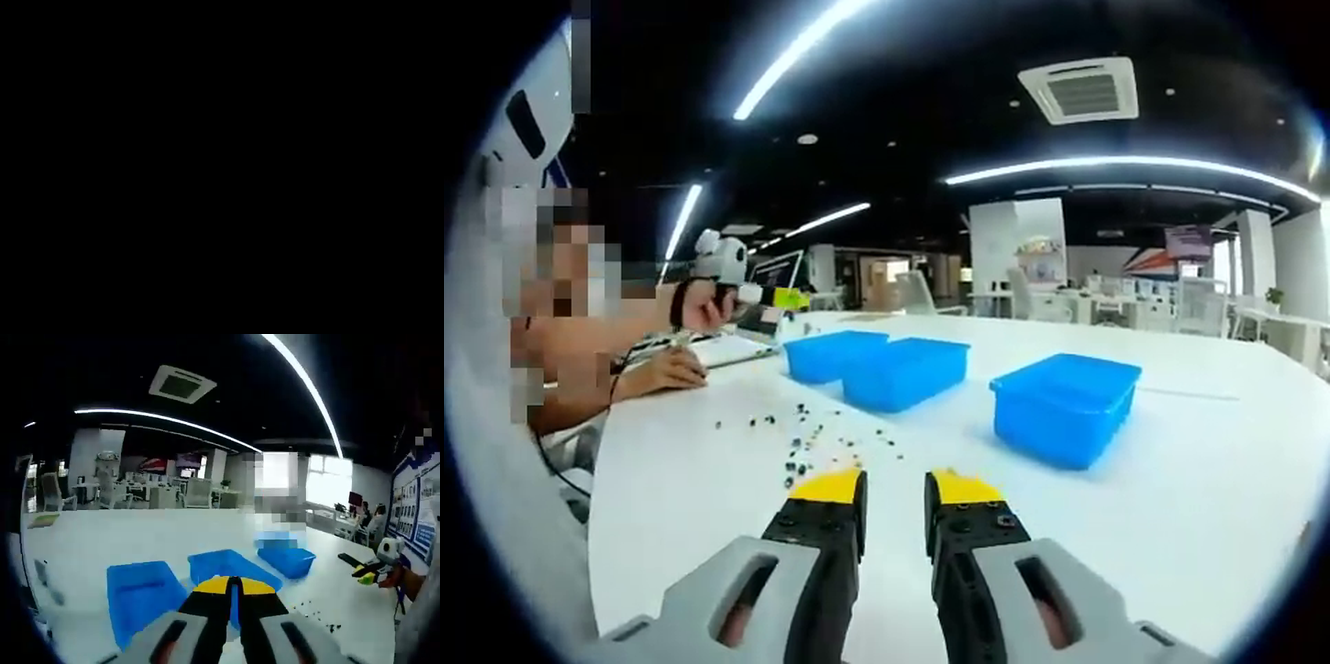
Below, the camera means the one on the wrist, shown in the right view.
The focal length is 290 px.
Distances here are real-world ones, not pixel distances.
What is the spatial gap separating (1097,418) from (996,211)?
5.23 meters

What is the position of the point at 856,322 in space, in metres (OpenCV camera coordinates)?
(-0.152, -0.041, 1.130)

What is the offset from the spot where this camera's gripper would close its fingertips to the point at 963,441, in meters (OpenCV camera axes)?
(0.053, 0.048, 0.136)

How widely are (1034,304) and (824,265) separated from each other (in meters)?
3.53

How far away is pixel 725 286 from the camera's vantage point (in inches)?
13.80

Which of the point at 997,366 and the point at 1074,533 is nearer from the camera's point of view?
the point at 1074,533

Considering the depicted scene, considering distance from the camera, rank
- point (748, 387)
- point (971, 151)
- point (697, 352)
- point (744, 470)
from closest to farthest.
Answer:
point (744, 470) < point (748, 387) < point (697, 352) < point (971, 151)

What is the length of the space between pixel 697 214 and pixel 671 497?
5247mm

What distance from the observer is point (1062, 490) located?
0.17 m

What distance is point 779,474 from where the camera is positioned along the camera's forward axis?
8.45 inches

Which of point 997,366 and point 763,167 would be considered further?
point 763,167

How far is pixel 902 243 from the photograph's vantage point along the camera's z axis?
484.3cm

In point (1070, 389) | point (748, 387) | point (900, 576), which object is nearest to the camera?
point (900, 576)

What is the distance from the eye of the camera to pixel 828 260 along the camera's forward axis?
4.69m

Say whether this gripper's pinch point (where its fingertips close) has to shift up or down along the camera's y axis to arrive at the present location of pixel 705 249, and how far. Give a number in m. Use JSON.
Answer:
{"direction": "up", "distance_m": 0.177}

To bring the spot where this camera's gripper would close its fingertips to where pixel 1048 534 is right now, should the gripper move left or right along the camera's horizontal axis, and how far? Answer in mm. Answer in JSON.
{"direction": "right", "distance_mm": 84}

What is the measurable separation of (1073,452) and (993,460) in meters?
0.07

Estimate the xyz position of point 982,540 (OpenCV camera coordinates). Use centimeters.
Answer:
(2.3, 5.5, 6.1)

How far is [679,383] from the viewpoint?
1.326 ft

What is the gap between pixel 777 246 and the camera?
4.68 m

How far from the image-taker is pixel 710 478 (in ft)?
0.64

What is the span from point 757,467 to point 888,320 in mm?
923

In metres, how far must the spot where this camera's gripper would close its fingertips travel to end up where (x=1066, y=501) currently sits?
0.13

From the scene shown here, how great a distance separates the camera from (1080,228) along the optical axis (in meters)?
4.24

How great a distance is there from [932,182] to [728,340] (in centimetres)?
411.8

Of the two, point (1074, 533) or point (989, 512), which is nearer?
point (989, 512)

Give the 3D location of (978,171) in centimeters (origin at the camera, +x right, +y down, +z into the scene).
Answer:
(114.4, -227.5, 354.9)
